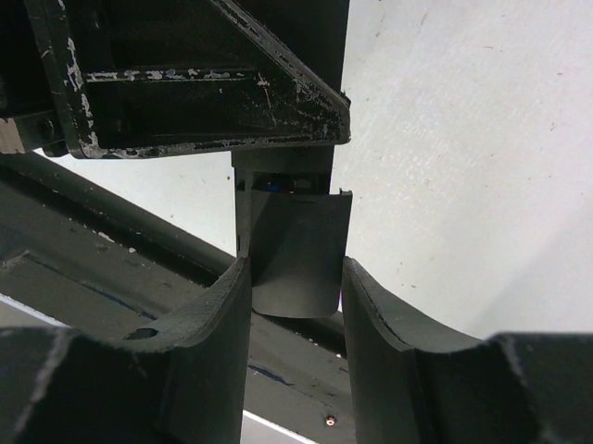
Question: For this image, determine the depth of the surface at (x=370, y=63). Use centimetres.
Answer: Around 25.0 cm.

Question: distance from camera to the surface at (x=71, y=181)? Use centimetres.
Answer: Around 30.6 cm.

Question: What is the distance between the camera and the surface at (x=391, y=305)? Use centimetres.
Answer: Around 9.3 cm.

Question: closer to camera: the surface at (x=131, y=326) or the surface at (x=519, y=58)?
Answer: The surface at (x=519, y=58).

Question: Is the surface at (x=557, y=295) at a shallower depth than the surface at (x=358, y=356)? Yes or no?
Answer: No.

